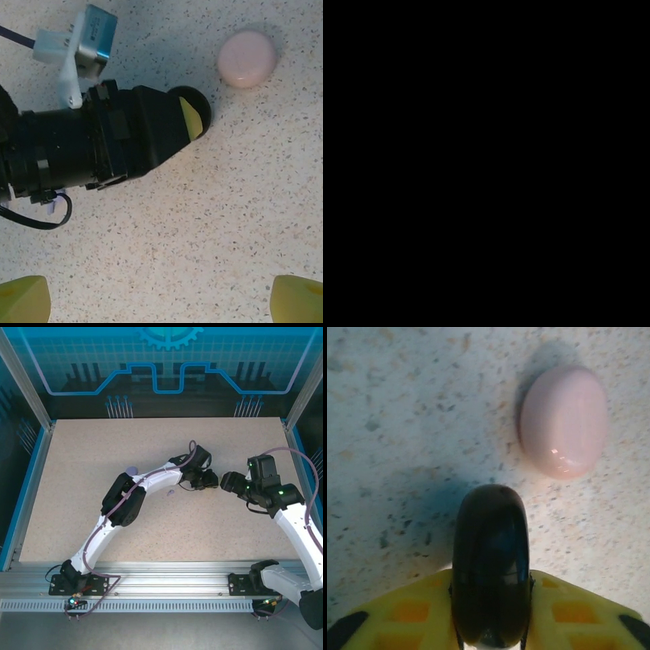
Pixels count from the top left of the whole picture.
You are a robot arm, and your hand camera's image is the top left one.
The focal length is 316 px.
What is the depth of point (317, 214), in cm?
24.6
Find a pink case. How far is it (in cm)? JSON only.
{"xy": [247, 57], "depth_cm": 26.2}
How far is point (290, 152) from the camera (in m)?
0.259
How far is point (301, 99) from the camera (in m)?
0.259
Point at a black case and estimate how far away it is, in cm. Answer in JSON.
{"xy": [204, 105], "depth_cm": 27.6}
